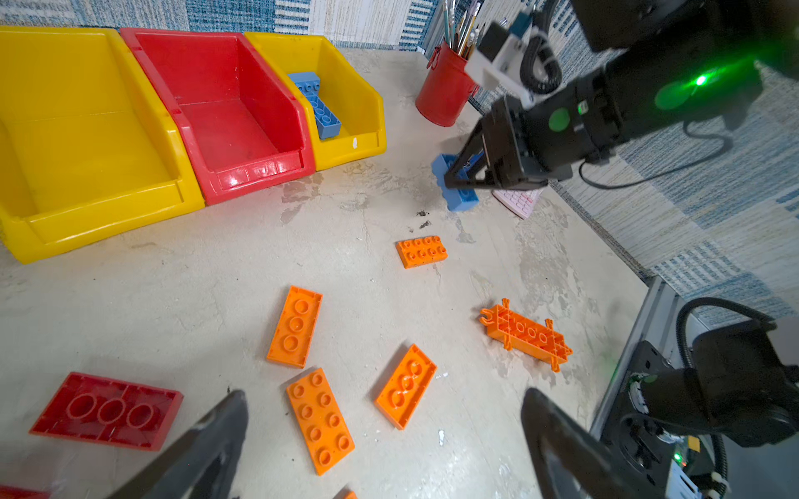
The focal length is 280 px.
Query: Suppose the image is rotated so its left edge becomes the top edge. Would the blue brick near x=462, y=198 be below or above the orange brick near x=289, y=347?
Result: below
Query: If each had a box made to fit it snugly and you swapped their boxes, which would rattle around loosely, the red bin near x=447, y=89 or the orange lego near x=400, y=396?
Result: the orange lego
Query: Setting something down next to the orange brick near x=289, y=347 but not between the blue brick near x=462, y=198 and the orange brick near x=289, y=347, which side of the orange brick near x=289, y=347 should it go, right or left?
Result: left
